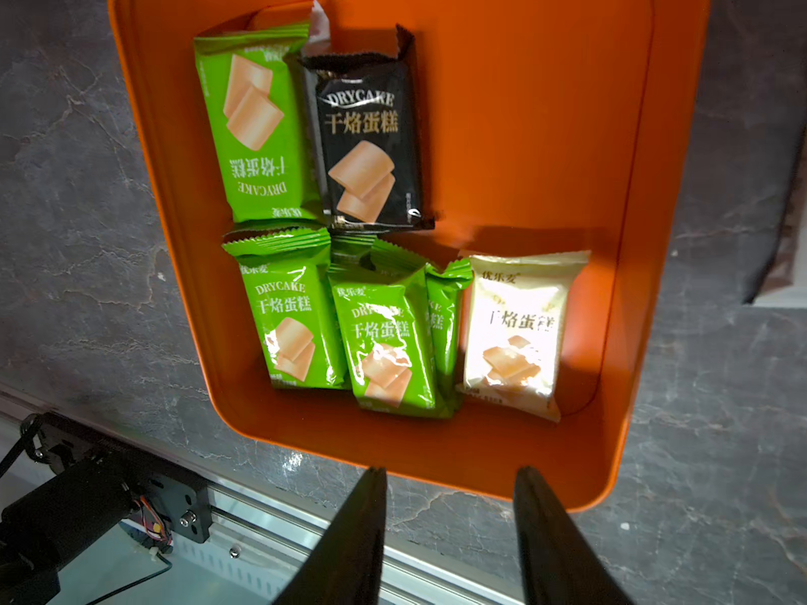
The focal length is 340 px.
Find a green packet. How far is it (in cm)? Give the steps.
Location: (285, 259)
Opposite edges: (275, 232), (295, 386)
Apparent size = √((295 - 275)² + (386 - 232)²) = 155 px
Physical size ≈ 7.7 cm
Distance from the camera = focal length × physical size / apparent size = 340 × 7.7 / 155 = 16.9 cm
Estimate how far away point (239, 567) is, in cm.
32.7
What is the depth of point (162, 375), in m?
0.272
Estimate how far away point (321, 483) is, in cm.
25.9
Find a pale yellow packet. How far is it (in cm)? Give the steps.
Location: (520, 288)
Opposite edges: (503, 404), (529, 256)
Apparent size = √((529 - 503)² + (404 - 256)²) = 150 px
Physical size ≈ 7.1 cm
Distance from the camera = focal length × physical size / apparent size = 340 × 7.1 / 150 = 16.1 cm
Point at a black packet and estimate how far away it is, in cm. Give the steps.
Location: (359, 86)
Opposite edges: (312, 138), (416, 127)
Apparent size = √((416 - 312)² + (138 - 127)²) = 105 px
Physical size ≈ 4.7 cm
Distance from the camera = focal length × physical size / apparent size = 340 × 4.7 / 105 = 15.2 cm
